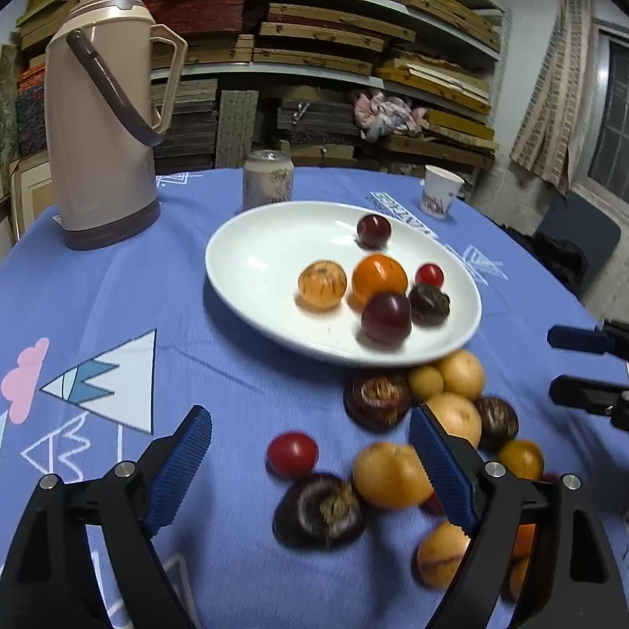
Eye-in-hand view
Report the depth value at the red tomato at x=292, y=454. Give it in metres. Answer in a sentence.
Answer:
The red tomato at x=292, y=454 is at a depth of 0.142 metres.
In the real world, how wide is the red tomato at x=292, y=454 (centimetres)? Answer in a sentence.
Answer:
The true width of the red tomato at x=292, y=454 is 2.8 centimetres.
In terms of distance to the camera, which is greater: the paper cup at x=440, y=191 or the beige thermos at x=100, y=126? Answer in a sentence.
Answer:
From the camera's viewpoint, the farther of the paper cup at x=440, y=191 and the beige thermos at x=100, y=126 is the paper cup.
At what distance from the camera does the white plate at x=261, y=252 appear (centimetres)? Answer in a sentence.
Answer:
Relative to the camera, the white plate at x=261, y=252 sits at a depth of 29.3 centimetres.
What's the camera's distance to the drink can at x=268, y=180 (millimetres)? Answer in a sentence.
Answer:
The distance between the lens and the drink can at x=268, y=180 is 319 millimetres.
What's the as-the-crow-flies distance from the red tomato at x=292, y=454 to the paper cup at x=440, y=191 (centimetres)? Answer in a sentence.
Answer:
The red tomato at x=292, y=454 and the paper cup at x=440, y=191 are 48.4 centimetres apart.
